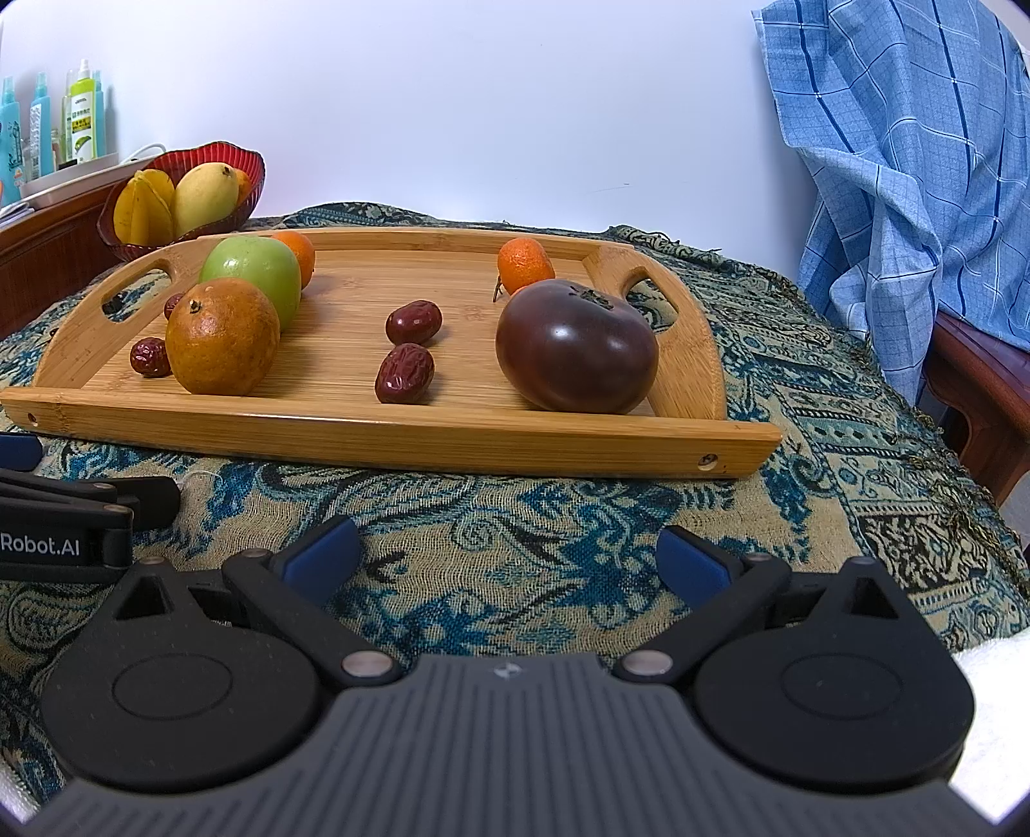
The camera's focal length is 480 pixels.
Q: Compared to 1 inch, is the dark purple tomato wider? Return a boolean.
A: True
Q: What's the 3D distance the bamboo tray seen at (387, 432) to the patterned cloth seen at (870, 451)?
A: 10.1 inches.
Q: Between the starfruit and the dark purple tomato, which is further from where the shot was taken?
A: The starfruit.
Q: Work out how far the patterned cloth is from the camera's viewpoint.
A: 8.6 inches.
